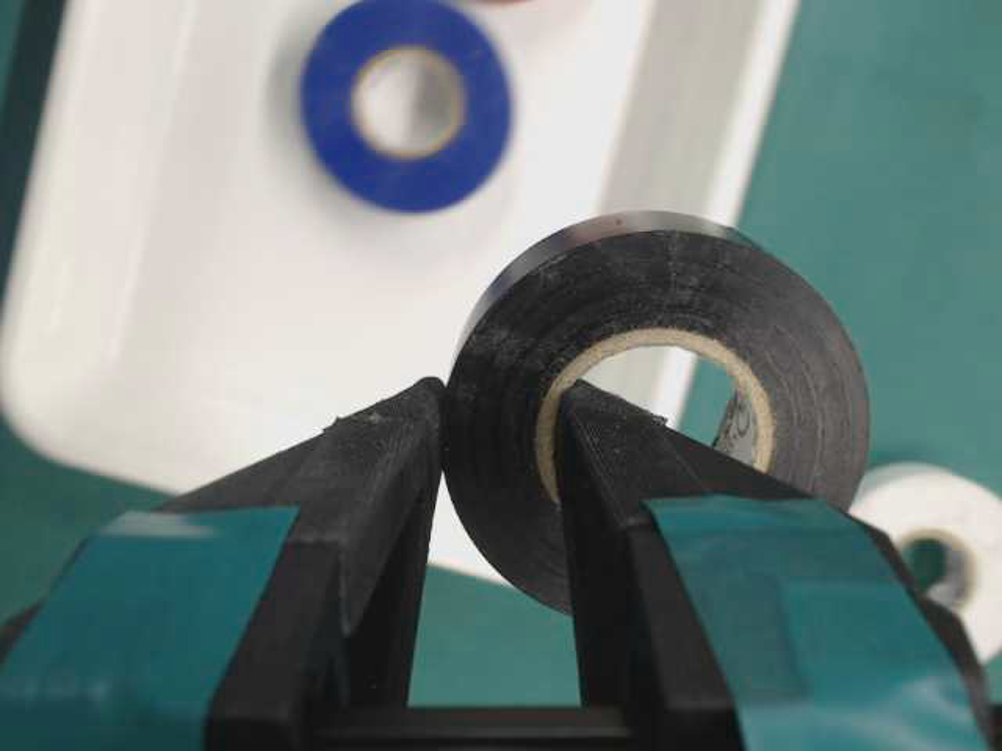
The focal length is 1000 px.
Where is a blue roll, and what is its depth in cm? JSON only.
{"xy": [429, 180], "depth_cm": 34.7}
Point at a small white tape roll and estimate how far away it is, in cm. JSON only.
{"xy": [916, 501], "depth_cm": 35.9}
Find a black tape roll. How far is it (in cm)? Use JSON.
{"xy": [617, 282], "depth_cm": 14.2}
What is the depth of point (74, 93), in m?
0.321
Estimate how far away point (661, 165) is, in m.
0.362
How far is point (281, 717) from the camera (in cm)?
7.0
